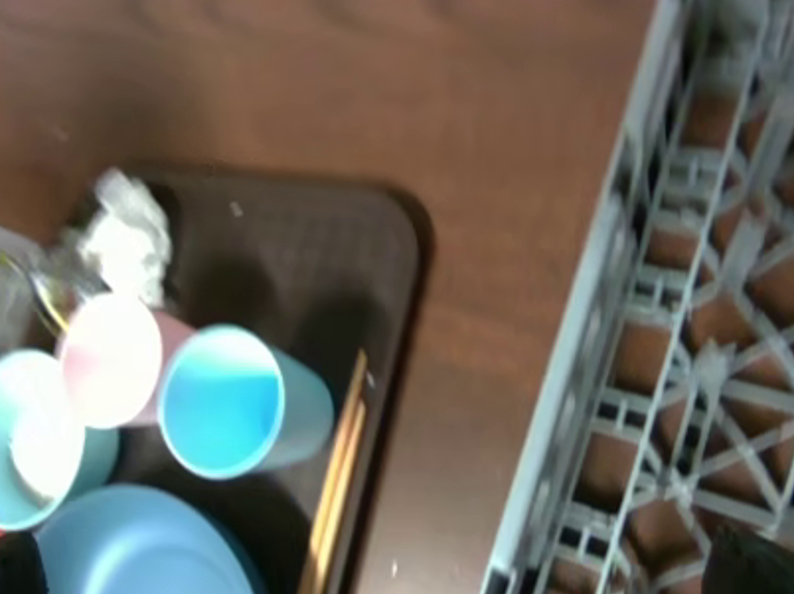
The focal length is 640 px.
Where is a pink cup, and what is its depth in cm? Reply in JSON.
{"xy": [123, 338], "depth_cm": 37.4}
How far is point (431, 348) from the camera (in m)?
0.387
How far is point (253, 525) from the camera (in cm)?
40.6
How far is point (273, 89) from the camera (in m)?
0.469
